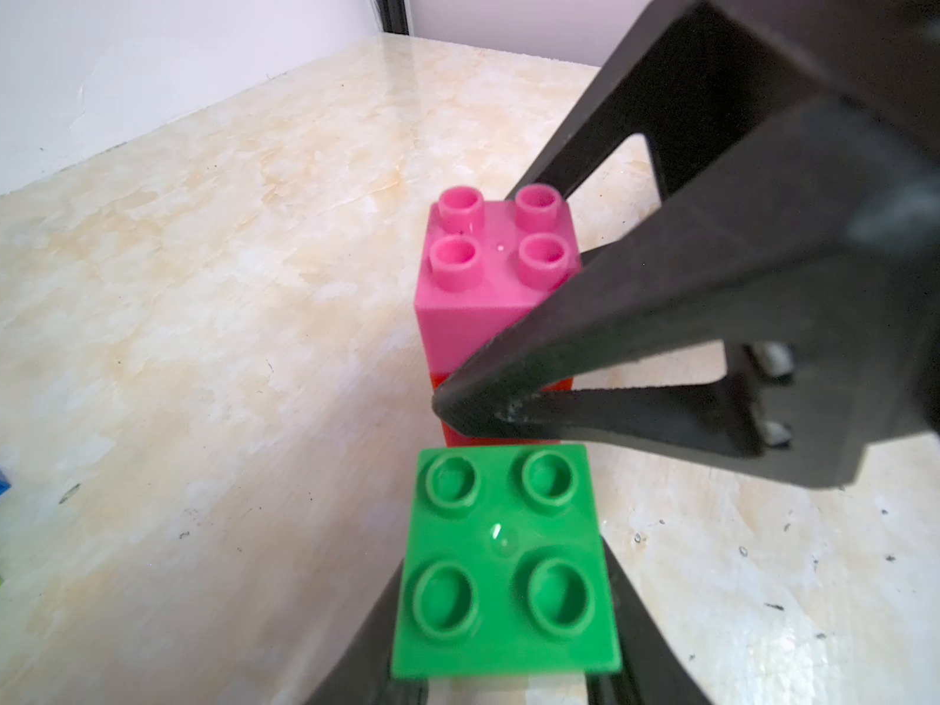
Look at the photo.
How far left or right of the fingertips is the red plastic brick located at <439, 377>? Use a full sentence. In the left-right direction, the red plastic brick located at <439, 377> is displaced from the claw by 0.014 meters left.
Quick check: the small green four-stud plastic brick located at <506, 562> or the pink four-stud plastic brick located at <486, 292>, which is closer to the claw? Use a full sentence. Of the small green four-stud plastic brick located at <506, 562> and the pink four-stud plastic brick located at <486, 292>, the fingers are closer to the small green four-stud plastic brick.
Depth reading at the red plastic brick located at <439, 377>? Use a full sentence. The depth of the red plastic brick located at <439, 377> is 0.087 meters.
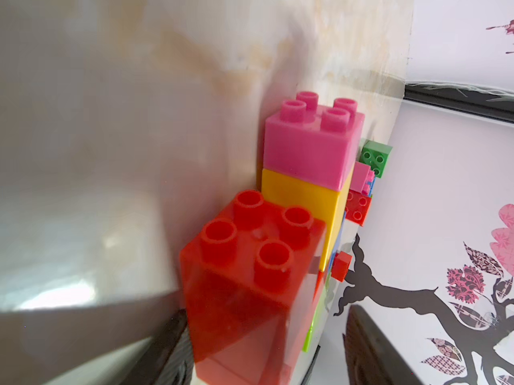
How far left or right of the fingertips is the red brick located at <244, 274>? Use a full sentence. In the left-right direction, the red brick located at <244, 274> is displaced from the claw by 0.006 meters left.
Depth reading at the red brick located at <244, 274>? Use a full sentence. The depth of the red brick located at <244, 274> is 0.071 meters.
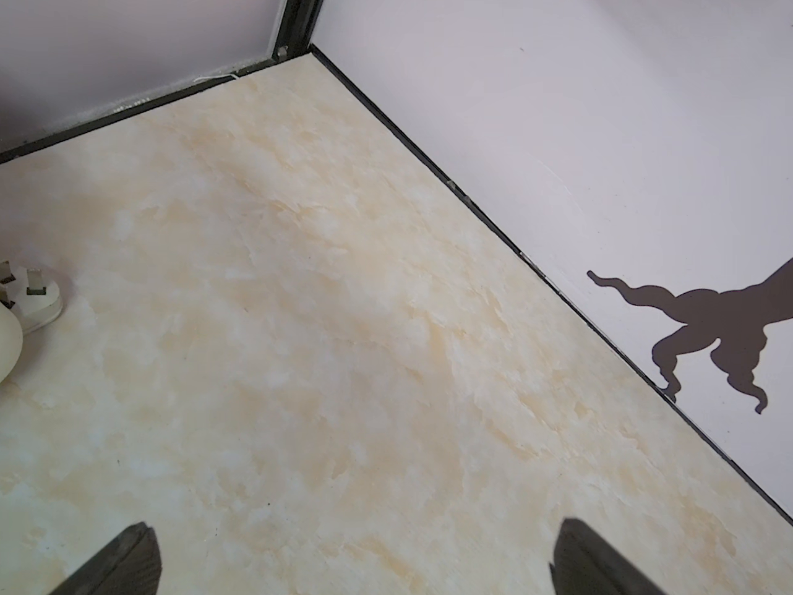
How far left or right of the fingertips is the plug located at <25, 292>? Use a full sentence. In the left-right direction, the plug located at <25, 292> is displaced from the claw by 0.184 meters left.
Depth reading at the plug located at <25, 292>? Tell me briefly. The depth of the plug located at <25, 292> is 0.236 meters.
